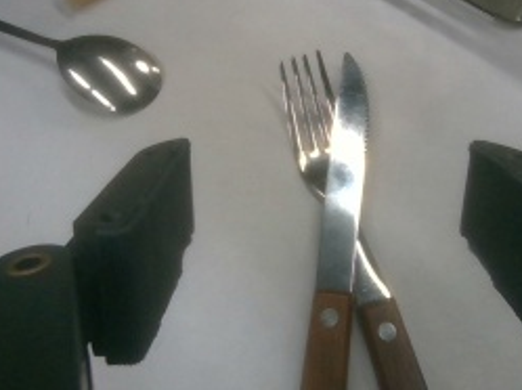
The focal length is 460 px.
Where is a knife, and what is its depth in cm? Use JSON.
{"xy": [325, 365], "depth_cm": 14.3}
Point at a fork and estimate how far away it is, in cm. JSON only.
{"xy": [307, 101], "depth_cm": 20.9}
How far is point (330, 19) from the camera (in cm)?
23.5
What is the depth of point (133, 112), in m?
0.213
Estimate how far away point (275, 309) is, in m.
0.163
